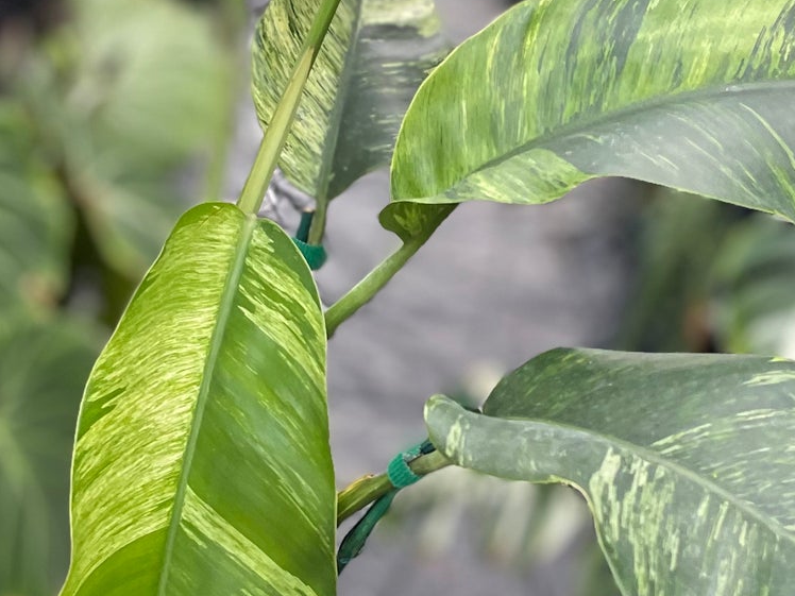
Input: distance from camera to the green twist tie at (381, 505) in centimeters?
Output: 58.0
